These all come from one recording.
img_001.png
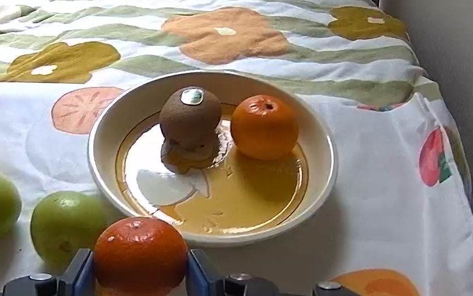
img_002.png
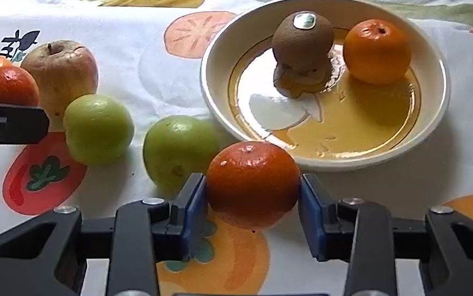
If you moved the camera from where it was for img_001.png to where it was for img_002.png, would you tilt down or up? Down
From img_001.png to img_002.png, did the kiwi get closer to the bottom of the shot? No
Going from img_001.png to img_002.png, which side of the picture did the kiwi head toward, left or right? Right
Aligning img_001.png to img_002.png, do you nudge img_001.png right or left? Right
